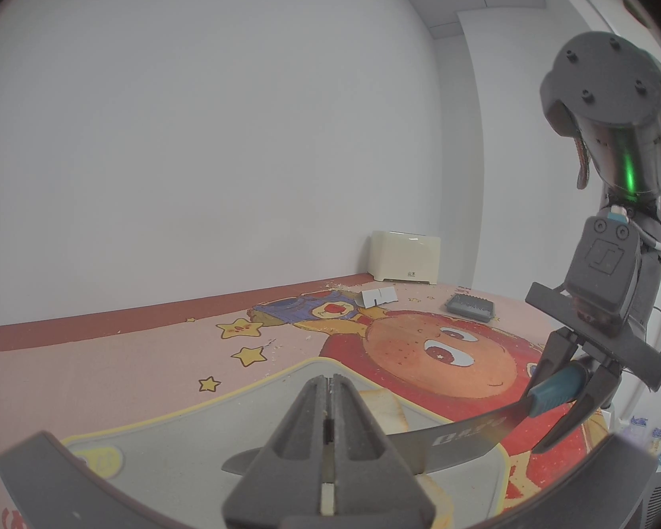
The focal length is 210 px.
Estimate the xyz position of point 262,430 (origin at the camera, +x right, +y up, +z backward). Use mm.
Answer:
(-47, -117, -114)

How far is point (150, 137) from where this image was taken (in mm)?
242

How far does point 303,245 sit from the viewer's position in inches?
20.90

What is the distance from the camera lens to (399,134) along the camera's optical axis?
80.6 cm

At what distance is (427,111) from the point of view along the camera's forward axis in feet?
3.292

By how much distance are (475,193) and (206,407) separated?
5.044ft

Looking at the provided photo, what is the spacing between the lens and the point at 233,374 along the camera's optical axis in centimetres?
17.1

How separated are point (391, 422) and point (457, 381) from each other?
14.9 centimetres

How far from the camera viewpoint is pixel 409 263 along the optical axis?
0.650 metres

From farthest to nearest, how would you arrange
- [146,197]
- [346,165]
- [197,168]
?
[346,165] → [197,168] → [146,197]

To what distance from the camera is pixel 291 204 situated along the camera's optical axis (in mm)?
485

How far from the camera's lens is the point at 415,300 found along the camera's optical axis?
477 millimetres

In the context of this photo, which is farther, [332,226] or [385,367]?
[332,226]

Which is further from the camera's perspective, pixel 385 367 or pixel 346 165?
pixel 346 165

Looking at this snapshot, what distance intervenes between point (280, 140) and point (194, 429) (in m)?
0.523

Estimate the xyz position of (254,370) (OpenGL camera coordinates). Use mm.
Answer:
(-75, -106, -184)

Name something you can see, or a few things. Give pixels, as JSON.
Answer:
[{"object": "dark flat tray", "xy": [468, 307]}]

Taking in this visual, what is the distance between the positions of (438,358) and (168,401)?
290 millimetres
